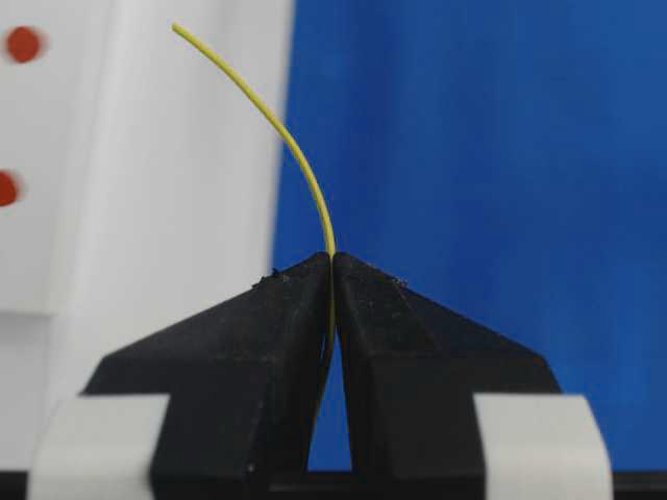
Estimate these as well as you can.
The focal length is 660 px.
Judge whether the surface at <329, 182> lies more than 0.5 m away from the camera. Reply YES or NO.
NO.

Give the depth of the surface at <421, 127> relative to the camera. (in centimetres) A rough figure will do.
Looks like 32 cm.

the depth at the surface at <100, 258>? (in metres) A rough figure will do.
Maybe 0.29 m.

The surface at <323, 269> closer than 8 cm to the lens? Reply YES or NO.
NO.

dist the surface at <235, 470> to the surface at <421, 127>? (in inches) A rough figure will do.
Just about 11 in.

